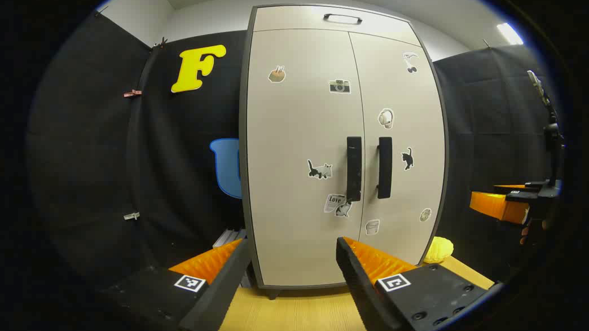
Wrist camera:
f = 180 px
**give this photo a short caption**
gripper facing a beige cabinet with stickers

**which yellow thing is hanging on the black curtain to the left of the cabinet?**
a big yellow letter f is on the curtain.

**What depth would a depth sensor at the camera report for pixel x=154, y=140? Reply in plain English.**
68.3 centimetres.

**camera to the beige double-door shoe cabinet at pixel x=299, y=177 distance pls
Reply in plain English.**
Approximately 37.6 centimetres.

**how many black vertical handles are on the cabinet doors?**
two

